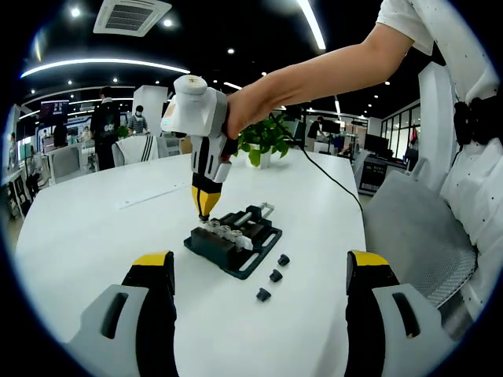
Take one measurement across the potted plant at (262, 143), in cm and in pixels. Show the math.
Actual span: about 22.8 cm
Endpoints: (248, 158), (279, 127)
Span in pixels = sqrt((279 - 248)^2 + (158 - 127)^2) = 44 px
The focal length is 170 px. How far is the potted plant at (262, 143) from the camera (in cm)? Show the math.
Depth = focal length * actual span / span in pixels = 170 * 22.8 / 44 = 88.1 cm
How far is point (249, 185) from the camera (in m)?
0.626
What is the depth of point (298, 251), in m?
0.286
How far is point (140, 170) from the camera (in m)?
0.714
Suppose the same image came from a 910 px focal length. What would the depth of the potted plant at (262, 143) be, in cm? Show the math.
Depth = focal length * actual span / span in pixels = 910 * 22.8 / 44 = 471.5 cm
